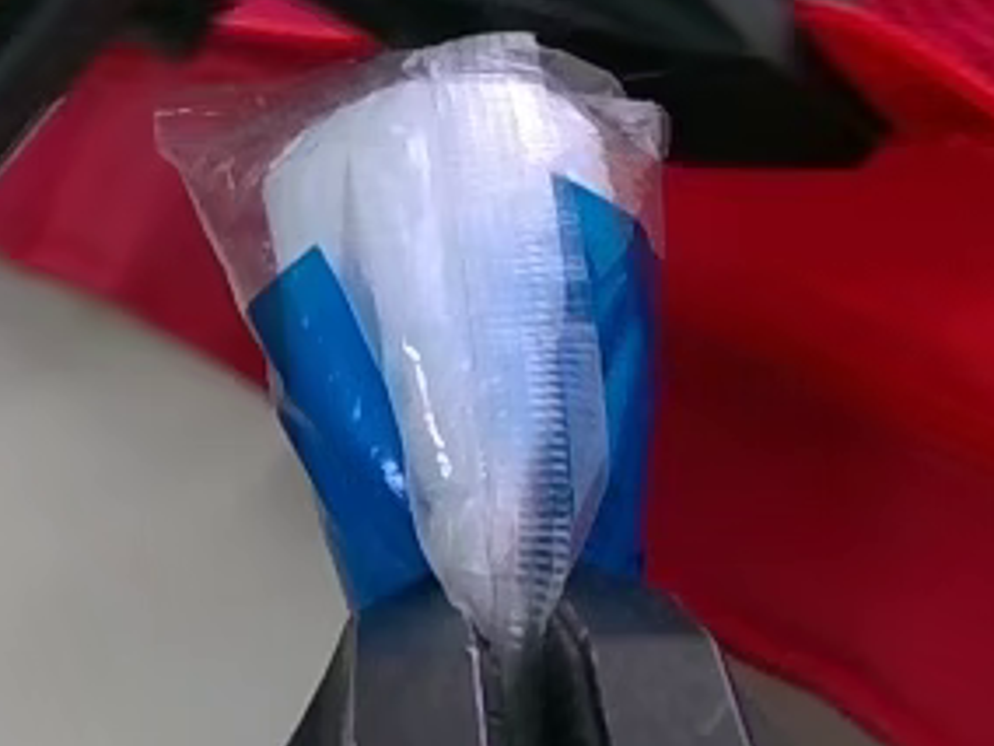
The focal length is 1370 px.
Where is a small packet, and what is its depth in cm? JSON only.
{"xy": [460, 295], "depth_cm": 9.7}
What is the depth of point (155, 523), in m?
0.186
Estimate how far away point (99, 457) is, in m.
0.194
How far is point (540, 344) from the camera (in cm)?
9.5
